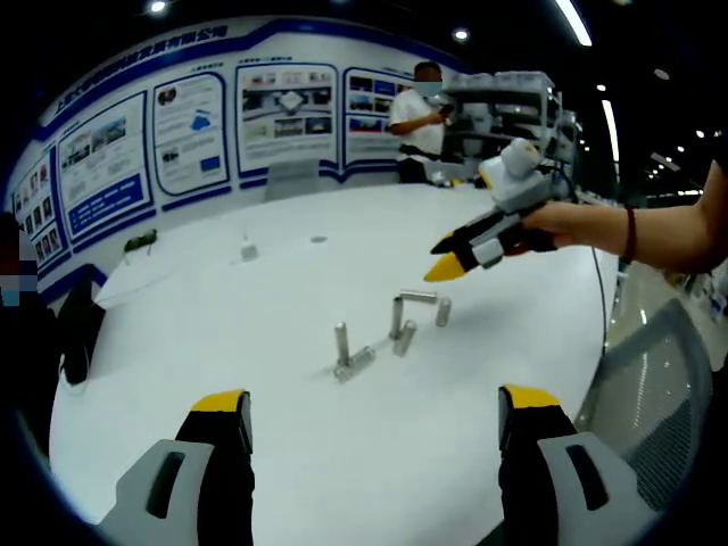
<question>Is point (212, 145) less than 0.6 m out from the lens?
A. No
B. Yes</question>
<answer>A</answer>
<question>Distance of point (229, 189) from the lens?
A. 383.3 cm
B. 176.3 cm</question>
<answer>B</answer>
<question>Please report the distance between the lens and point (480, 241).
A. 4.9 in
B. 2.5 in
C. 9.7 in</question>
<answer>C</answer>
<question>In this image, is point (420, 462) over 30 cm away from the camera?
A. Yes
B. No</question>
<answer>B</answer>
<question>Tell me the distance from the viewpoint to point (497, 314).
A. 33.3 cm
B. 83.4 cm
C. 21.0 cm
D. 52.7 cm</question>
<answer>A</answer>
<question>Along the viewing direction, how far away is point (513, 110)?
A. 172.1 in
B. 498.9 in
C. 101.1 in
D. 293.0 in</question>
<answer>C</answer>
